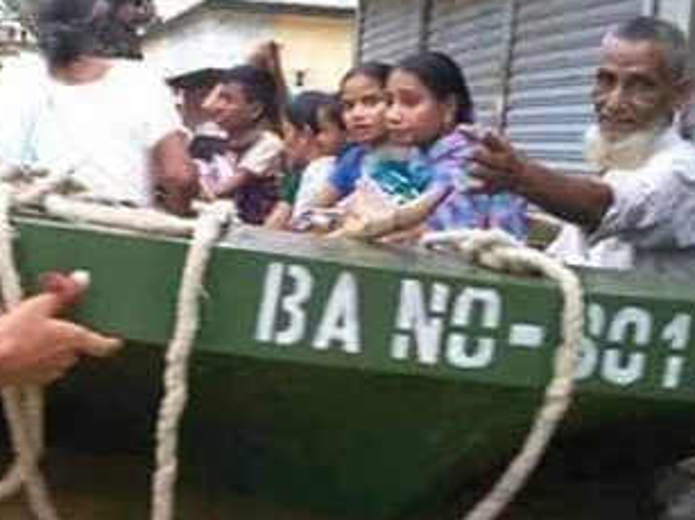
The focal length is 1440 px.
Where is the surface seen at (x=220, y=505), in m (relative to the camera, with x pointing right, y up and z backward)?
(-0.29, -0.56, -3.31)

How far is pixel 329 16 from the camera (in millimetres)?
20382

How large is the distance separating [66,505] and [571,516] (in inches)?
49.6

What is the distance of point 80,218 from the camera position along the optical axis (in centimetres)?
240

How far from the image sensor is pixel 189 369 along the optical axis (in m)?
2.51

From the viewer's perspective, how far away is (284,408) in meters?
2.66

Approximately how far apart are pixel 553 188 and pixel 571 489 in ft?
4.00

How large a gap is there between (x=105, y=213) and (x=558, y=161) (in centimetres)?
560

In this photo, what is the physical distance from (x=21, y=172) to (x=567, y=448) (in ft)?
4.51

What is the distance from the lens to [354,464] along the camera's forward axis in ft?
9.34

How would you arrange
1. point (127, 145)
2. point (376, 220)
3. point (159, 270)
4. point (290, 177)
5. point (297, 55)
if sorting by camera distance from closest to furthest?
1. point (159, 270)
2. point (376, 220)
3. point (127, 145)
4. point (290, 177)
5. point (297, 55)

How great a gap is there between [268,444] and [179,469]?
40 centimetres

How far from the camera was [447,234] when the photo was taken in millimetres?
2620

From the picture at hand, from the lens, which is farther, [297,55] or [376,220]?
[297,55]

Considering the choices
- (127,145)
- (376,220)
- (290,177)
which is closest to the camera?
(376,220)

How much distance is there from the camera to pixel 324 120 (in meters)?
6.07

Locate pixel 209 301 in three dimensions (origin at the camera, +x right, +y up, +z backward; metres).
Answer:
(-0.22, -0.07, -2.33)

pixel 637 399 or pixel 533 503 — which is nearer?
pixel 637 399

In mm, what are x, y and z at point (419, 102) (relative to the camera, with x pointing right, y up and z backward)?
(188, 412, -3818)

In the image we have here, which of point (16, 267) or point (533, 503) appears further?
point (533, 503)

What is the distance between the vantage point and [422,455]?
2713mm

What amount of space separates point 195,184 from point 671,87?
3.73ft

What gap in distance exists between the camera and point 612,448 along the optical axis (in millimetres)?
3260
